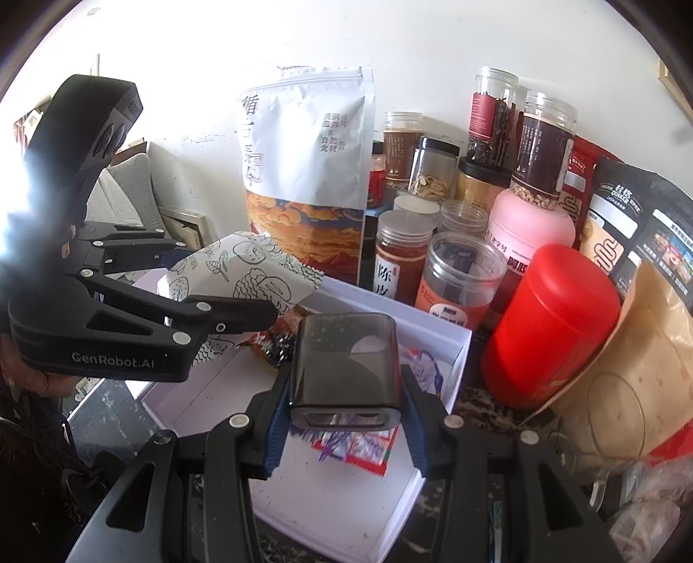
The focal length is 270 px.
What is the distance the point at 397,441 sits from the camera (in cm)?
21.0

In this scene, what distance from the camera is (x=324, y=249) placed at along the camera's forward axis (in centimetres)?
29.0

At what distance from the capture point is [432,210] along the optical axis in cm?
29.6

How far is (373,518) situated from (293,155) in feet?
1.111

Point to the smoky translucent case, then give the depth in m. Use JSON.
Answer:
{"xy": [346, 364], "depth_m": 0.098}

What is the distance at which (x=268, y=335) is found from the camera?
240 mm

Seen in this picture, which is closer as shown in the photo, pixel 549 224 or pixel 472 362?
pixel 549 224

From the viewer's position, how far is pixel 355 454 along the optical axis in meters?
0.179

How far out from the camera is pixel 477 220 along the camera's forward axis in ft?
0.897

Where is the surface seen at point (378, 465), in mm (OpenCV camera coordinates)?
(26, 126, 172)

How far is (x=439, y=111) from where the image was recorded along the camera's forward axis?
30.1cm

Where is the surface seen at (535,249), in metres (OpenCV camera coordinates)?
(0.189, -0.050, 0.211)

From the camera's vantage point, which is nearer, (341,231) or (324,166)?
(324,166)

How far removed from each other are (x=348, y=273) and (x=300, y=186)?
114 millimetres

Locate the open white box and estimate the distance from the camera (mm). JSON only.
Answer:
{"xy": [437, 334], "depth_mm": 259}

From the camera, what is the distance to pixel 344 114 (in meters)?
0.195

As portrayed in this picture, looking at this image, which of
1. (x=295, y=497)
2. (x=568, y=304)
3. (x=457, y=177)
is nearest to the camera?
(x=568, y=304)

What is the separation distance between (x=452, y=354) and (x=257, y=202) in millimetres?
283

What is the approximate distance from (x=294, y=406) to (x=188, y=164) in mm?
882
